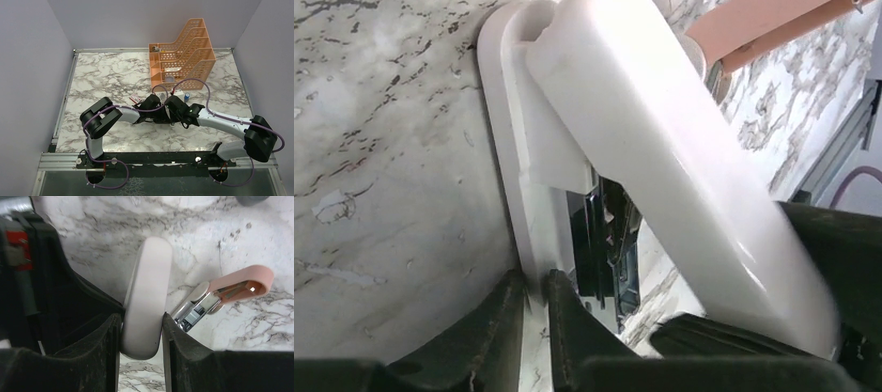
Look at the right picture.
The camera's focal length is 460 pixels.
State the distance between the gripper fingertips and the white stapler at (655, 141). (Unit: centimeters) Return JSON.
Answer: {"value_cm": 7.0}
